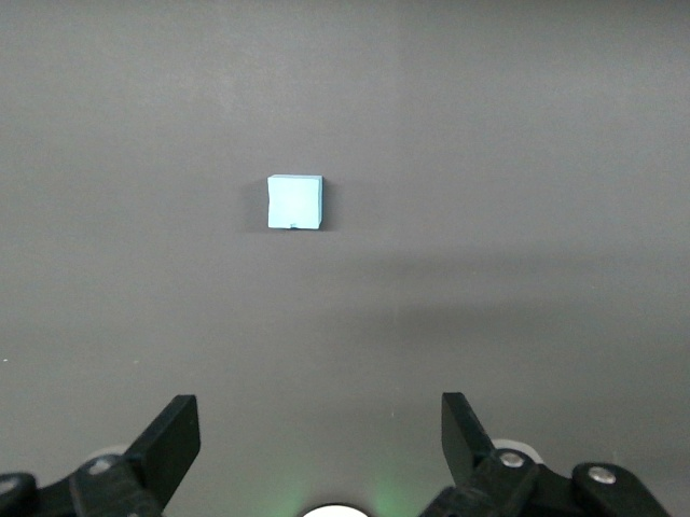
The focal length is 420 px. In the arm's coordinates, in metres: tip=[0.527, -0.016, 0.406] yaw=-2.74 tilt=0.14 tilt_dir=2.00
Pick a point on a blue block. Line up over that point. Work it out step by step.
Blue block: pixel (293, 194)
Where the gripper would land: (339, 239)
Gap right in the image ≈ -0.053 m
Gap up in the image ≈ 0.065 m
Image right, in the arm's axes = (cos(yaw), sin(yaw)) = (cos(-2.74), sin(-2.74)) = (-0.920, -0.391)
Image up, in the arm's axes = (-sin(yaw), cos(yaw)) = (0.391, -0.920)
Move = gap right × image right + gap up × image up = -0.053 × (-0.920, -0.391) + 0.065 × (0.391, -0.920) = (0.074, -0.039) m
Target = tip + move = (0.527, -0.016) + (0.074, -0.039) = (0.601, -0.055) m
Length of the move = √(0.074² + (-0.039)²) = 0.084 m
Already lined up (within 0.02 m)? 0.084 ≥ 0.02, so no
